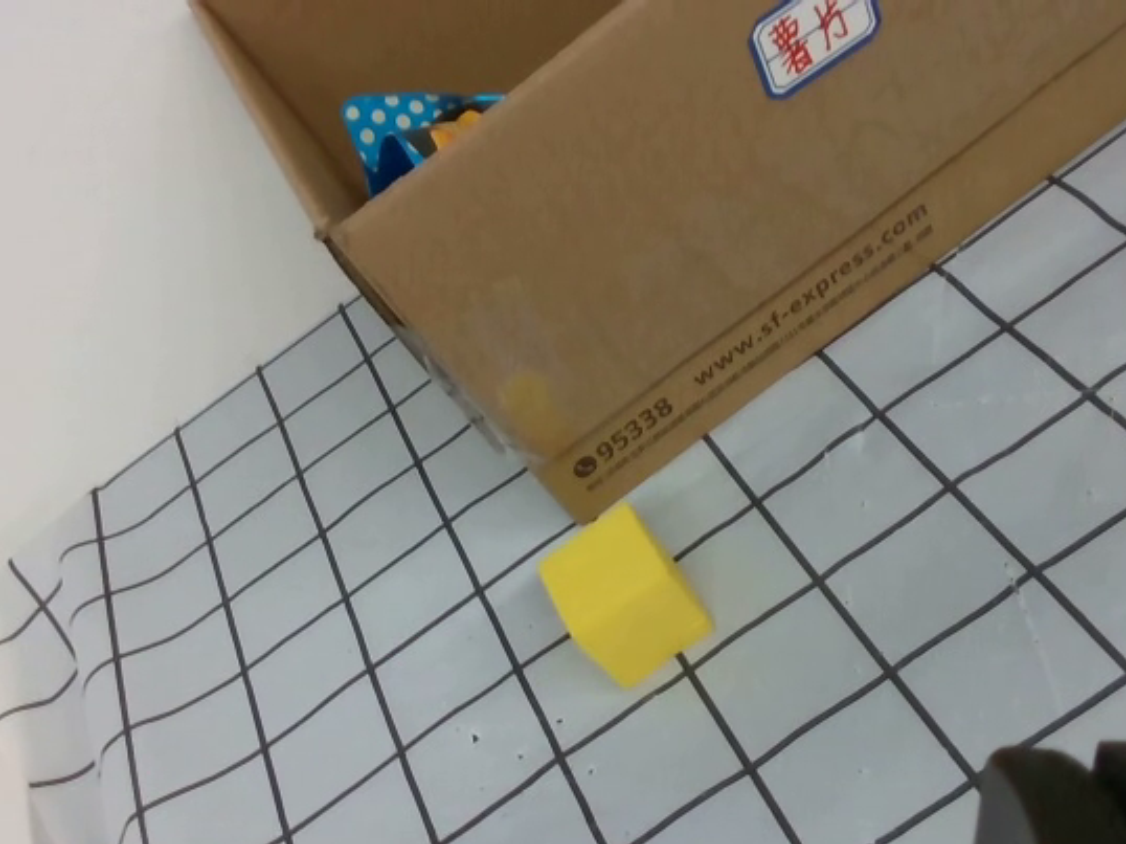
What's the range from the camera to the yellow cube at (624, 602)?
14.8 inches
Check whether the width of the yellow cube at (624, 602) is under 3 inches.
yes
